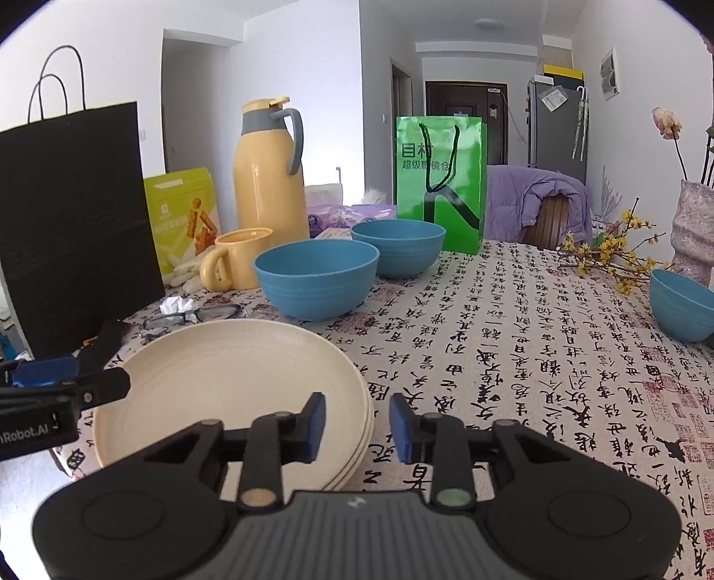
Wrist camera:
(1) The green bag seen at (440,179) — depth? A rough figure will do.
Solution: ~2 ft.
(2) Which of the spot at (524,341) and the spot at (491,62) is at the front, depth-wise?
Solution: The spot at (524,341).
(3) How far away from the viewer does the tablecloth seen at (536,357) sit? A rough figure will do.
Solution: ~1 ft.
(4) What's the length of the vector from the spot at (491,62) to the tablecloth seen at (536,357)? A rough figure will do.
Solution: ~17 ft.
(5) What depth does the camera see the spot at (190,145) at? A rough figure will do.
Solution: ~11 ft.
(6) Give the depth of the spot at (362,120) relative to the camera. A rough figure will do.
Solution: ~8 ft.
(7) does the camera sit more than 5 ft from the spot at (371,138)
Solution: Yes.
